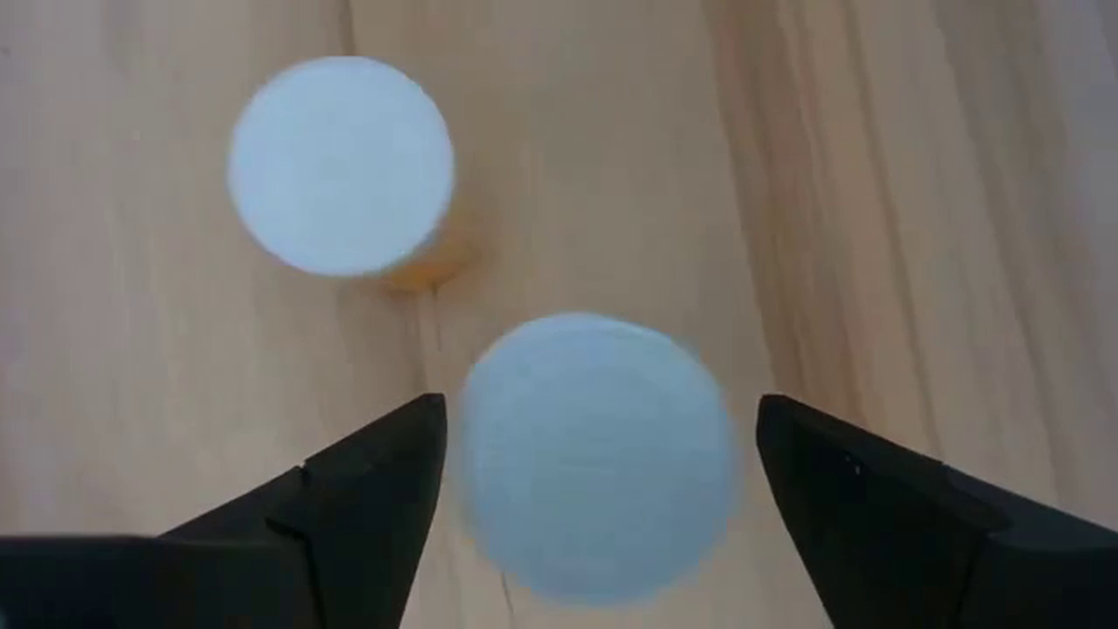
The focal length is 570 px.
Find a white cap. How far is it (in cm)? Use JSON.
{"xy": [339, 151], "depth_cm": 11.4}
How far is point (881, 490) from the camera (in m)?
0.072
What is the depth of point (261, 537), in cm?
5.6
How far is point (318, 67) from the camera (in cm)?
11.5
